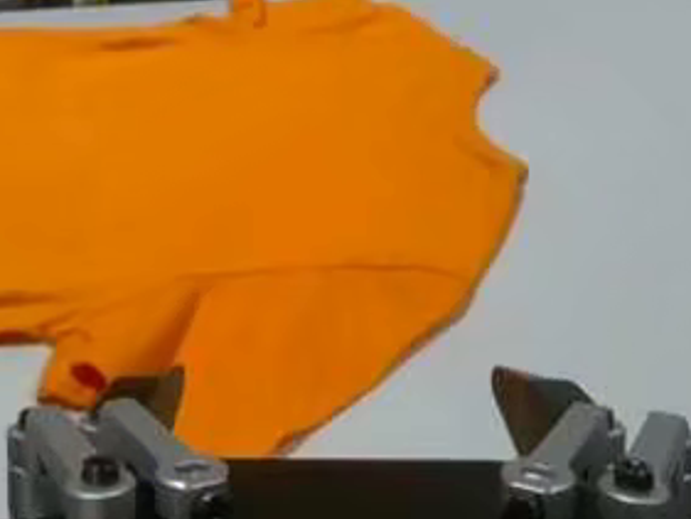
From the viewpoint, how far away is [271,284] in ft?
1.274

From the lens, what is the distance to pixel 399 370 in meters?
0.340

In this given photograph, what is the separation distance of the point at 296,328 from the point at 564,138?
0.232 meters

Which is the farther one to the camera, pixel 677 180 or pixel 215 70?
pixel 215 70

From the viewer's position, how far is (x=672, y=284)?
377 mm

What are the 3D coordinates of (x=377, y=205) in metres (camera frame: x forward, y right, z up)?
(0.440, 0.017, 0.030)

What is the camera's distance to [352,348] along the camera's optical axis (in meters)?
0.348

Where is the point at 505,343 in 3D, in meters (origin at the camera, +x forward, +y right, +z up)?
(0.351, 0.067, -0.035)

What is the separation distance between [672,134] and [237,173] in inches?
10.45

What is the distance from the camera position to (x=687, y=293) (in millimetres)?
371

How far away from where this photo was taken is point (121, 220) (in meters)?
0.442

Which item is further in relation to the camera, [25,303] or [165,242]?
[165,242]

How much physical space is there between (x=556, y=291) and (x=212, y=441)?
0.171 m

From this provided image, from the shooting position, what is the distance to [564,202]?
43.8 centimetres

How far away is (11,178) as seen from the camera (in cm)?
48.8

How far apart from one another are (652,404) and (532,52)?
0.365 meters

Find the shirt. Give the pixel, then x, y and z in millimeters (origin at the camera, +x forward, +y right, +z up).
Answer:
[99, 190], at (469, -146, 41)

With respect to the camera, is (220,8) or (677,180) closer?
(677,180)
